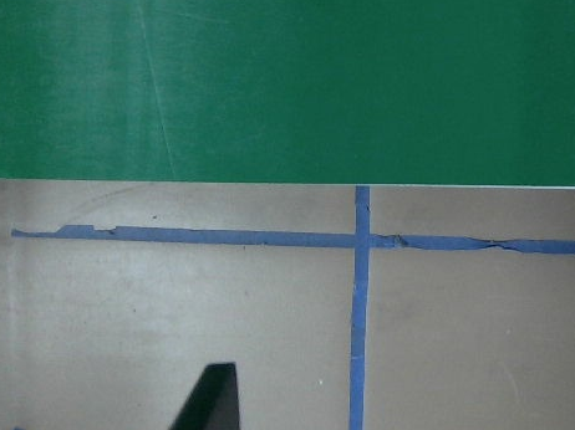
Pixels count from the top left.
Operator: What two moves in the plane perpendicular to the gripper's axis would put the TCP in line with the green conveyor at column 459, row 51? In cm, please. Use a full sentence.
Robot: The sideways and vertical offset from the gripper's axis to the green conveyor at column 459, row 51 is 4.0cm right and 10.2cm up.
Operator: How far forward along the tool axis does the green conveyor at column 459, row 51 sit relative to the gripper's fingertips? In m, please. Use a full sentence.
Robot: To be level with the green conveyor at column 459, row 51, the gripper must still advance 0.180m.
